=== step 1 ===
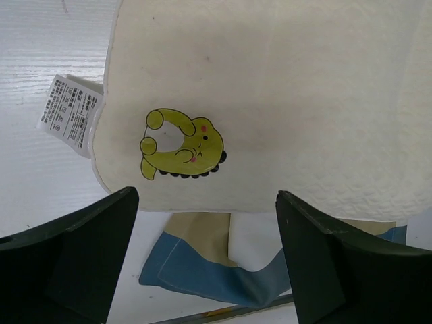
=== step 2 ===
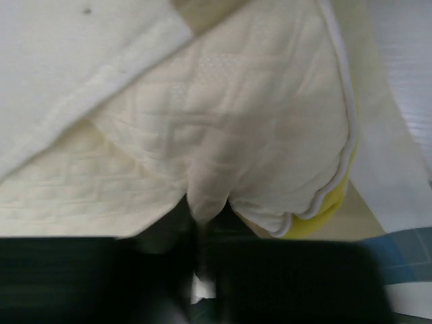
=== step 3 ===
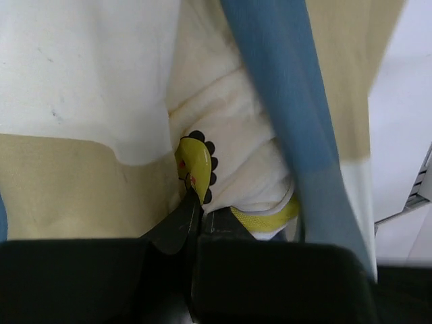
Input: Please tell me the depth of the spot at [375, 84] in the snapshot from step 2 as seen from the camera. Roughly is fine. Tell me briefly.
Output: 15 cm or so.
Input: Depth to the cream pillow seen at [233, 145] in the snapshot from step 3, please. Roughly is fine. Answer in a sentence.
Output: It's roughly 14 cm from the lens.
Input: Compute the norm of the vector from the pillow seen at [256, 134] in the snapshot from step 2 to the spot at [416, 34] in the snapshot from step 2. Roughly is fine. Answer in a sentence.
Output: I'd say 11 cm.
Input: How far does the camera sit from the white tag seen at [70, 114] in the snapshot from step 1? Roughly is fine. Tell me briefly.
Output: Depth: 22 cm.
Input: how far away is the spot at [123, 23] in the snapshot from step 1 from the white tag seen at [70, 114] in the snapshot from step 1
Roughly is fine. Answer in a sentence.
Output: It's about 9 cm.
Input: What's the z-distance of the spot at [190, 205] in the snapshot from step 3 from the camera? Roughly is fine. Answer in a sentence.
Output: It's about 11 cm away.
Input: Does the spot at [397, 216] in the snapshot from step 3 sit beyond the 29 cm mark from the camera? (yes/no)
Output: yes
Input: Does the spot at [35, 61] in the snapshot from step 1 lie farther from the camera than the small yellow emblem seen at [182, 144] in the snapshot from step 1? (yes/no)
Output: yes
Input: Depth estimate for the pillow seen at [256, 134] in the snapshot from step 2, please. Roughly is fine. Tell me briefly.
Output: Somewhere near 9 cm.
